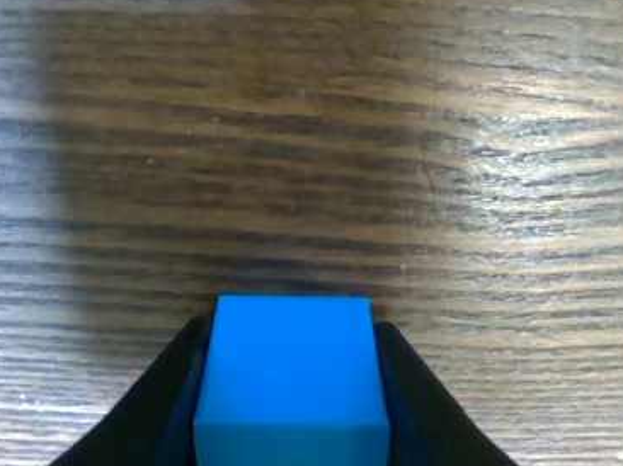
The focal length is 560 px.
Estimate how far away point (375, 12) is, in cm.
7.5
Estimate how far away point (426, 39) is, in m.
0.08
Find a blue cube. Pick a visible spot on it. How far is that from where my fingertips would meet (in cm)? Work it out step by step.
Where the fingertips would meet: pixel (290, 350), depth ≈ 9.9 cm
Blue cube: pixel (288, 420), depth ≈ 7.0 cm
Forward = object depth - fingertip depth = 7.0 - 9.9 = -2.9 cm
Right of the fingertips ≈ 0.0 cm
Down from the fingertips ≈ 0.0 cm
Total distance = sqrt(forward^2 + right^2 + down^2) = sqrt((-2.9)^2 + 0.0^2 + 0.0^2) = 2.9 cm
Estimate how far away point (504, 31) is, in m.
0.08
